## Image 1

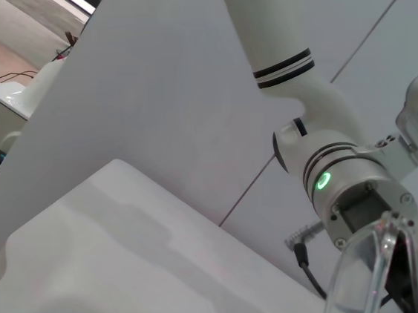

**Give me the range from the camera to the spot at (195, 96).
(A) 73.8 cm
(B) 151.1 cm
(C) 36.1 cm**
A

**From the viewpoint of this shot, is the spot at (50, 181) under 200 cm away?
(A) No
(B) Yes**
B

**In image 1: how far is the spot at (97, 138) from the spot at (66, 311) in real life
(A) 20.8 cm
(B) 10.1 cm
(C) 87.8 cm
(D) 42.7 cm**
D

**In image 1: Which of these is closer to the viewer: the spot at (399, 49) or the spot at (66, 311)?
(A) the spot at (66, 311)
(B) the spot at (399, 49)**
A

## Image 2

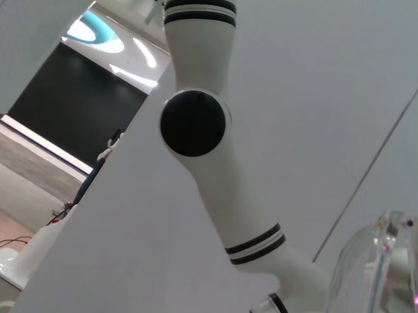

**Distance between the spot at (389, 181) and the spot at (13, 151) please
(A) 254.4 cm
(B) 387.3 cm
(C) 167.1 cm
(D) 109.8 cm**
B

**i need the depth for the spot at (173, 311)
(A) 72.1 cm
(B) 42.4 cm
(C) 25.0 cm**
A

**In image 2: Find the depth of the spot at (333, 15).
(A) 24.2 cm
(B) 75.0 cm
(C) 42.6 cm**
B

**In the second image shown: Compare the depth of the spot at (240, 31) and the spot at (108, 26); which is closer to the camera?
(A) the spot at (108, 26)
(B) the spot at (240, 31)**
B

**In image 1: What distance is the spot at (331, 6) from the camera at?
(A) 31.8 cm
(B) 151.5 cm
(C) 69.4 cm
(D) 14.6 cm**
C

